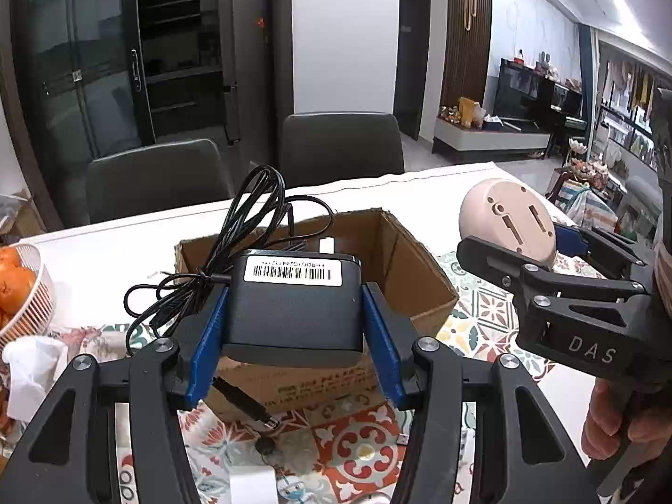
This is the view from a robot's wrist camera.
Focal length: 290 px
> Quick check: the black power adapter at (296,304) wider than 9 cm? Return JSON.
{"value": false}
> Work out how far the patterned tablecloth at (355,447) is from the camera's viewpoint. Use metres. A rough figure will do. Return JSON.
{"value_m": 0.23}
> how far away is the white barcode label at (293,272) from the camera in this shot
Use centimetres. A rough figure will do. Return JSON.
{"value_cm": 11}
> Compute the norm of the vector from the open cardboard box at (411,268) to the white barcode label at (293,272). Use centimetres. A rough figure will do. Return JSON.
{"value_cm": 22}
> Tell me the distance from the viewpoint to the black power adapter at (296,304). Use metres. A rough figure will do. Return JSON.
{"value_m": 0.10}
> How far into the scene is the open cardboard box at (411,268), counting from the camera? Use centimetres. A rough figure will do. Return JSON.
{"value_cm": 29}
